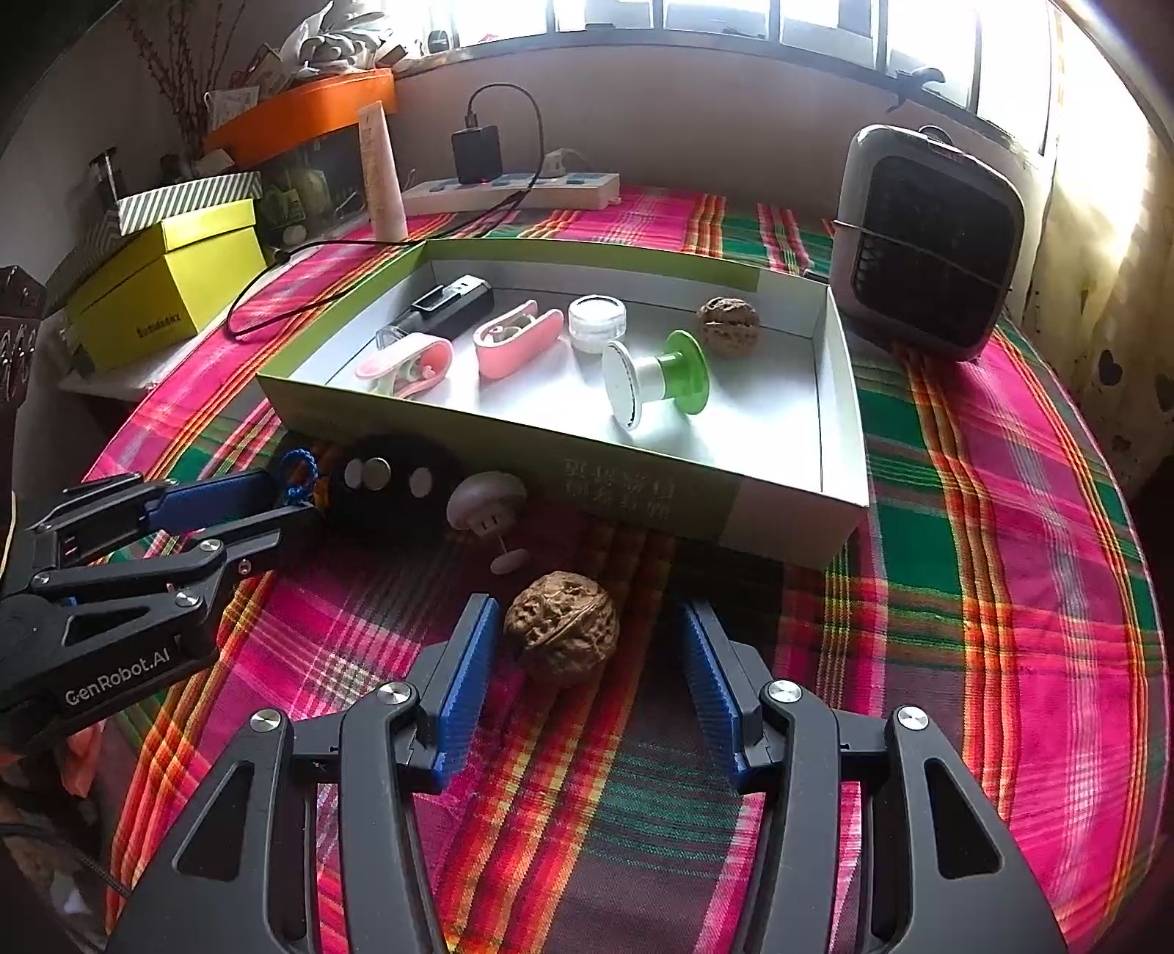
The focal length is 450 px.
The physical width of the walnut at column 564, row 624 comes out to 0.028 m.
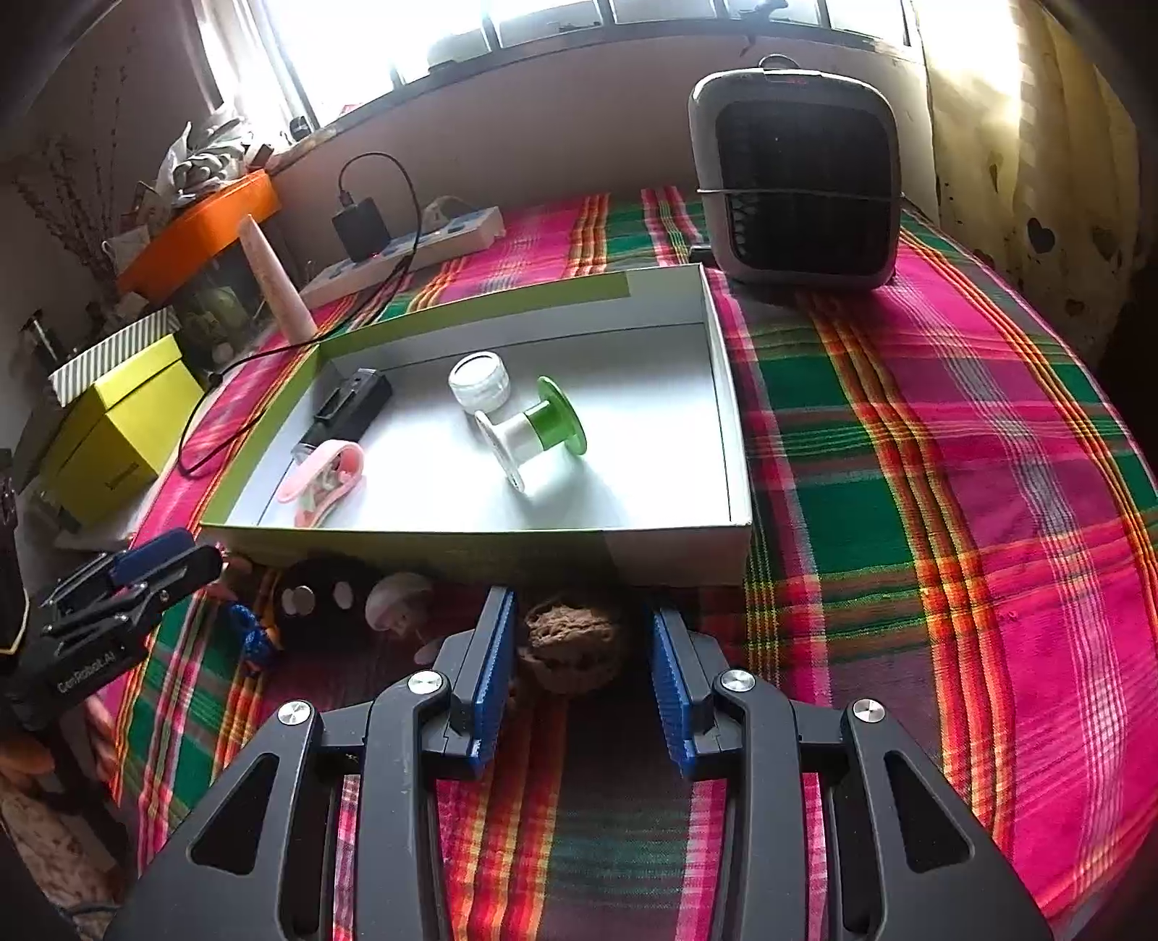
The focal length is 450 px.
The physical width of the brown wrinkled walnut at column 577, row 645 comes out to 0.027 m.
